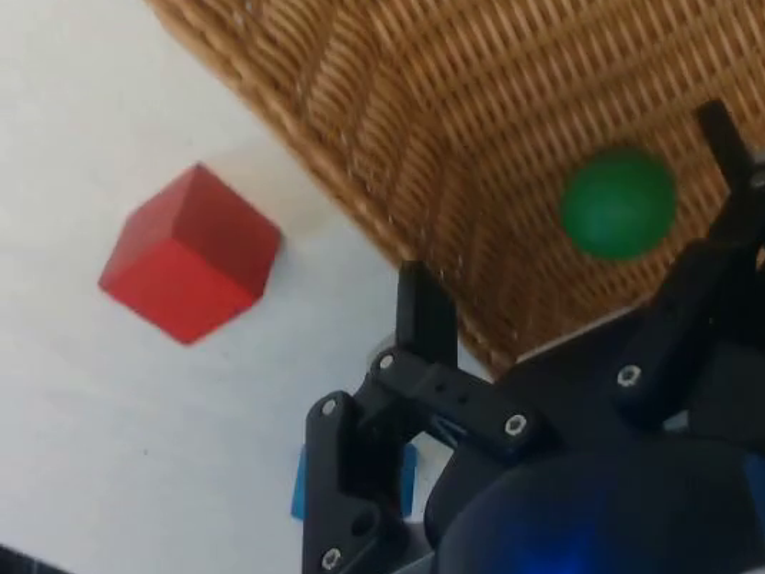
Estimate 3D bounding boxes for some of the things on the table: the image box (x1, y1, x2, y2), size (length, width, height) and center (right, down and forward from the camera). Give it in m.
red cube: [100, 165, 280, 344], [0.050, 0.047, 0.050], [-0.081, -0.016, 0.390] m

